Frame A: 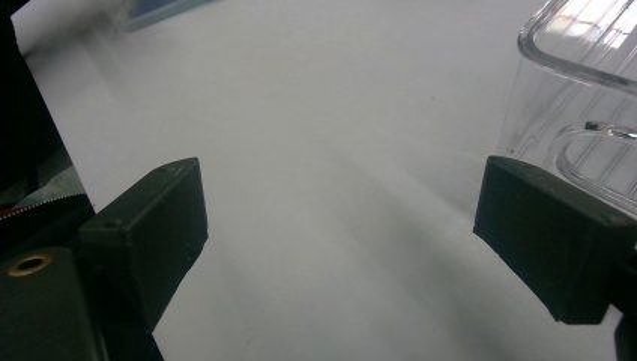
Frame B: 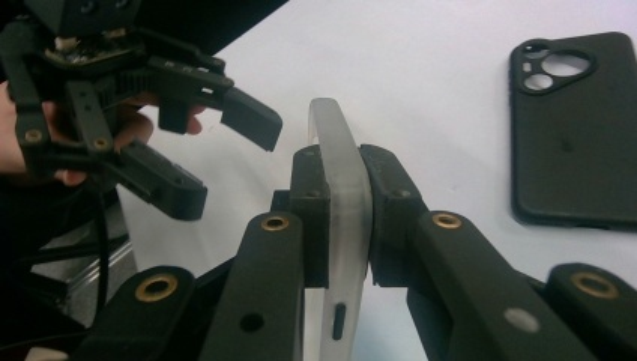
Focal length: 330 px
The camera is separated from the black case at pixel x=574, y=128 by 0.216 metres.
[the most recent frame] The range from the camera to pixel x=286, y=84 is 0.380 metres.
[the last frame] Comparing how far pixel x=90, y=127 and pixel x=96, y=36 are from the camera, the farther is pixel x=96, y=36.
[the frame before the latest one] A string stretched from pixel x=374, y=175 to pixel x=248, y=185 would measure 0.071 metres.
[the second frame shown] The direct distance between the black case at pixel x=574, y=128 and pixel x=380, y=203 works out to 0.210 metres.
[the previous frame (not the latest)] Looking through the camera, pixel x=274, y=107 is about 0.208 metres away.
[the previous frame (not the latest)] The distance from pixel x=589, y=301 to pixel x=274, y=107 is 0.179 metres.
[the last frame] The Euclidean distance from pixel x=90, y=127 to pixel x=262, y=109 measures 0.088 metres.
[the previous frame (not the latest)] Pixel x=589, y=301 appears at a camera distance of 0.066 metres.
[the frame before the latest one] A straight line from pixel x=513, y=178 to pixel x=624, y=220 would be 0.024 metres long.
